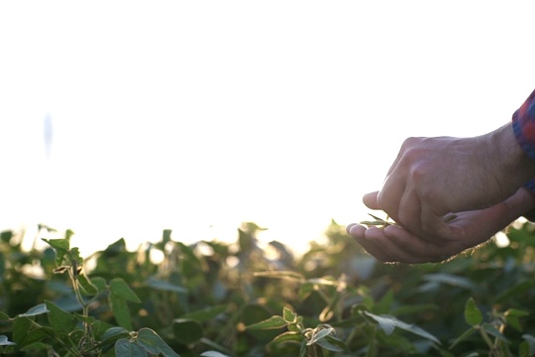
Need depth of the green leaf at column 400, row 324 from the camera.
4ft
